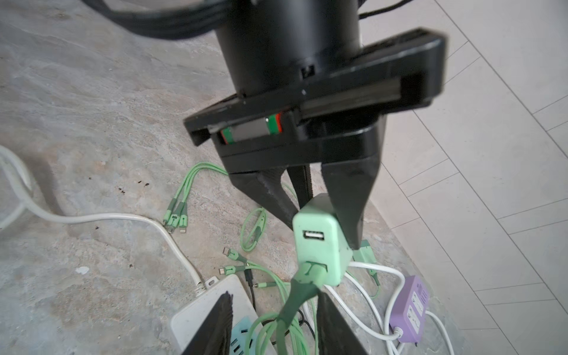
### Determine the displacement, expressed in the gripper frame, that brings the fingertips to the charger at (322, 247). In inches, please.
Using the gripper's own axes, the move from the fingertips to the charger at (322, 247) is 1.1 inches right, 0.6 inches up and 0.8 inches forward.

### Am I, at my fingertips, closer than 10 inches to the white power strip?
Yes

